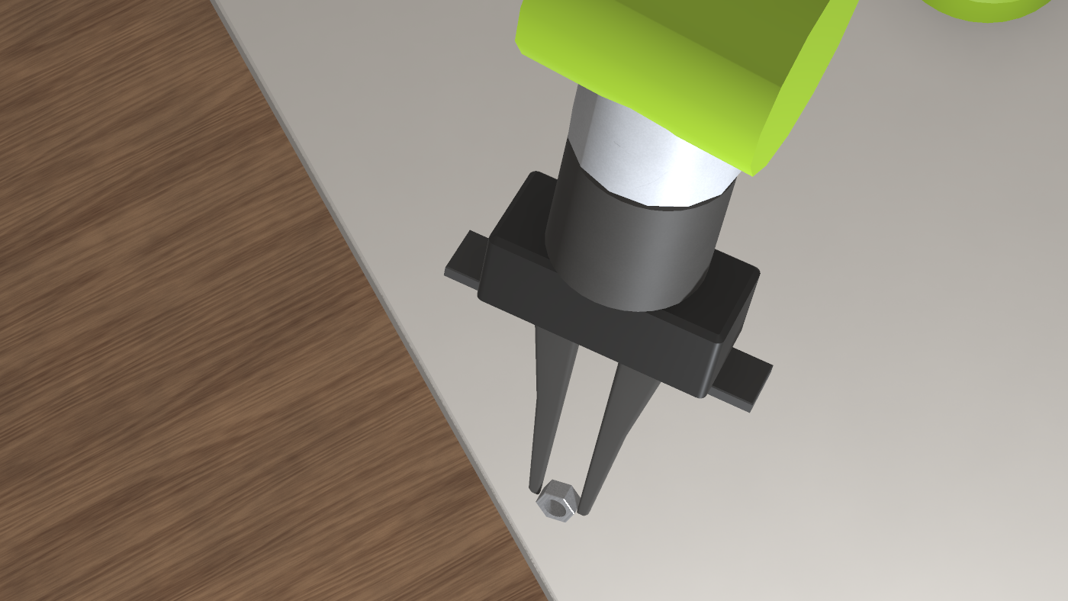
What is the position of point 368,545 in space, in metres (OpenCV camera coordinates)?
(-0.131, 0.193, 2.142)

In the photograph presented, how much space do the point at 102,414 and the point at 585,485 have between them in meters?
1.08

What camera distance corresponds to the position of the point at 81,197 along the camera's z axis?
224.1 cm

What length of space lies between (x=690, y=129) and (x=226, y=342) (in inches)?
51.46

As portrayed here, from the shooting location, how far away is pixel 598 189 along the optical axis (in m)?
0.99

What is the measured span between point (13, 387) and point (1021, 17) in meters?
0.95

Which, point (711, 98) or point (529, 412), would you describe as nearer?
point (711, 98)

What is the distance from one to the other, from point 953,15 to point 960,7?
1.3 cm

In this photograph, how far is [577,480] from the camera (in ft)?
4.98

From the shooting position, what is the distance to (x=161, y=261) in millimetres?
2221

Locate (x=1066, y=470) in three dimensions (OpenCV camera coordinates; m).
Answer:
(0.297, 0.095, 1.516)

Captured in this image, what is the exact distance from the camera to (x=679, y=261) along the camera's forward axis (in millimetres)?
1010

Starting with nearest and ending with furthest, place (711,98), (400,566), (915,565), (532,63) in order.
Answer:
(711,98), (915,565), (532,63), (400,566)

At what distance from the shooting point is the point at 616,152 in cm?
96.7

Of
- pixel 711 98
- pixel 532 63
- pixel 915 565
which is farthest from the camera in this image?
pixel 532 63

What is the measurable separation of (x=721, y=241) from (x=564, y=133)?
113 millimetres

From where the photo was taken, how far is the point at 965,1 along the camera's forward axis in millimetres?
1579

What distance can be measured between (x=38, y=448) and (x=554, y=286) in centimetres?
120.0

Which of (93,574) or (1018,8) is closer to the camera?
(1018,8)

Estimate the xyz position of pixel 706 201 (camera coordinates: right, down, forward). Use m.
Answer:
(0.063, -0.036, 0.989)

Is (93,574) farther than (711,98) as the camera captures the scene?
Yes

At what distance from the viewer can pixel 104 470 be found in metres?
2.16

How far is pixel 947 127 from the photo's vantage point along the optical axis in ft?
5.20
